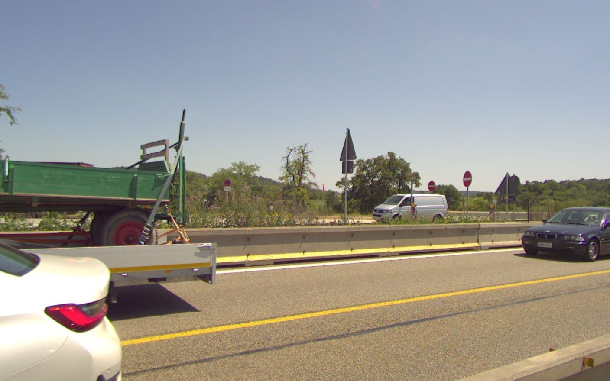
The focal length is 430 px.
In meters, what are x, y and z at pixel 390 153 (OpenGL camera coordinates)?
(14.53, 6.11, -74.61)

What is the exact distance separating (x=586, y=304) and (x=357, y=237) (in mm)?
5407

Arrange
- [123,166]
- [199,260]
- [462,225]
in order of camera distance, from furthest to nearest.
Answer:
[462,225], [199,260], [123,166]

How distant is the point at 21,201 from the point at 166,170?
6.13ft

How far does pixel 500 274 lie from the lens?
8.90 metres

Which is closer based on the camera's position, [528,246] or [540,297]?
[540,297]

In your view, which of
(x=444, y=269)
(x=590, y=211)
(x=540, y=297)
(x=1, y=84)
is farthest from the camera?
(x=1, y=84)

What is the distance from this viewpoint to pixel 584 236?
12.2 metres

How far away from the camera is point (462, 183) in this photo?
21.1 meters

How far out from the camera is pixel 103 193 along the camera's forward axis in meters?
5.05

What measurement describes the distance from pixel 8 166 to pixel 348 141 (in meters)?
11.1

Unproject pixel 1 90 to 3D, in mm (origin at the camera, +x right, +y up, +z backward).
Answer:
(-31207, 9898, -41502)

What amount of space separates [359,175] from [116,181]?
76.2 metres

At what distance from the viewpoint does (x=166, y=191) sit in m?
5.55

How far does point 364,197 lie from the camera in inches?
2987

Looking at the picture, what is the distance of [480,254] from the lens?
12051 mm

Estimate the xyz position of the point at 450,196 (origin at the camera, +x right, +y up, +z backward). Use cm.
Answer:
(927, -41, -2840)

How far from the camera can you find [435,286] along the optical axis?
24.6ft

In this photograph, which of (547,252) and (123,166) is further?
(547,252)

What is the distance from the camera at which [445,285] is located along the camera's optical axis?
7.78 metres

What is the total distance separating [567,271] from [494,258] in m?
1.85

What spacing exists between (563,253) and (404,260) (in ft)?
17.6

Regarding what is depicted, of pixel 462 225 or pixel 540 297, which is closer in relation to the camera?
pixel 540 297
